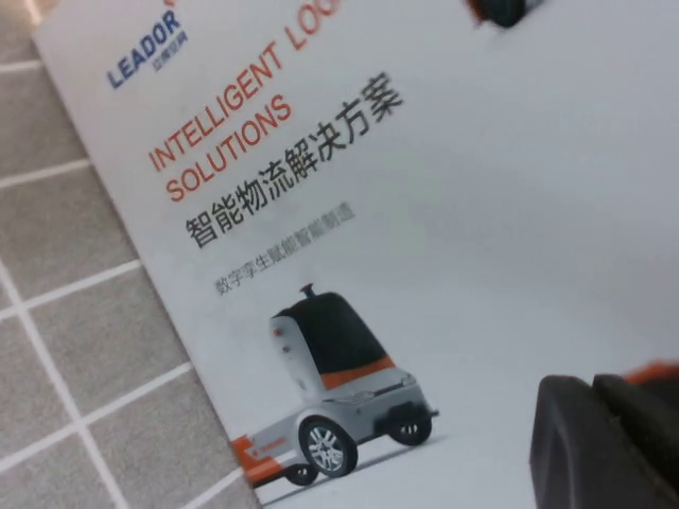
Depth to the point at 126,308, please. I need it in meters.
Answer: 0.223 meters
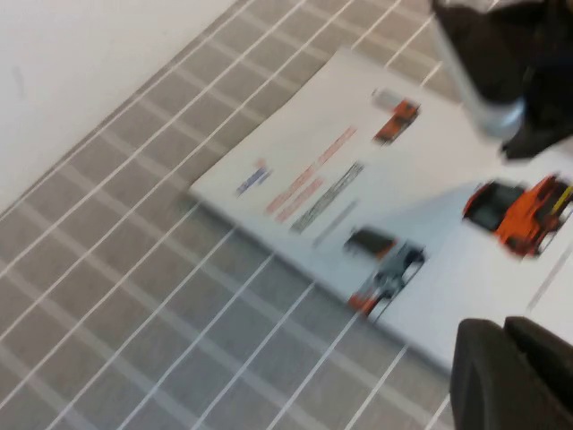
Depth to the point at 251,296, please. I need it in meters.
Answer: 0.414 meters
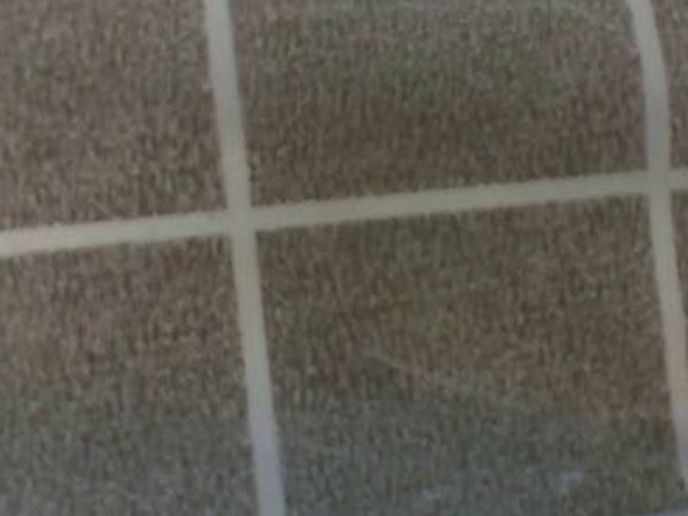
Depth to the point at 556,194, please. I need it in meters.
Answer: 0.127 meters
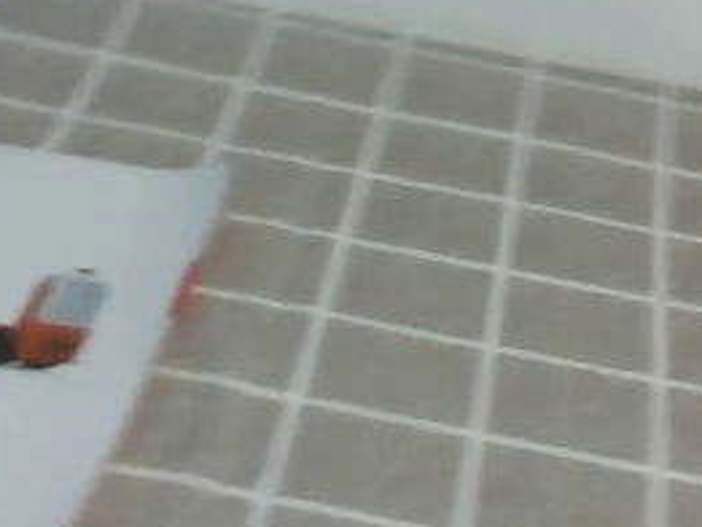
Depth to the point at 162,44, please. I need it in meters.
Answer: 0.563 meters
